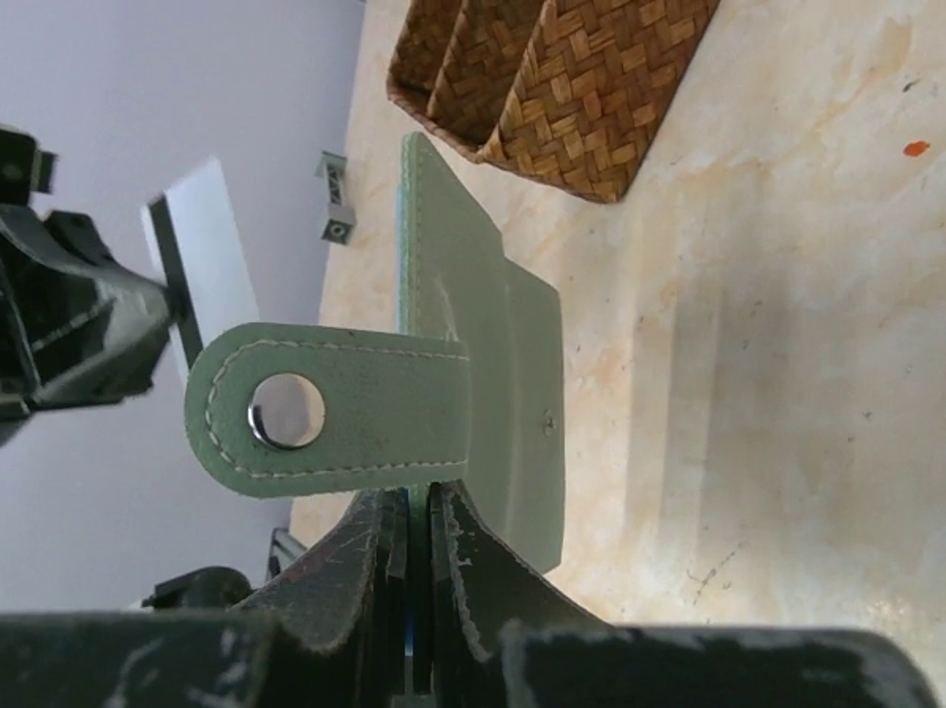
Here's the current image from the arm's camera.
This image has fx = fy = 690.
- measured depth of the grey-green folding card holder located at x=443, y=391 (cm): 11.9
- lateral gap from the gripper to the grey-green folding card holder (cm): right: 0.5
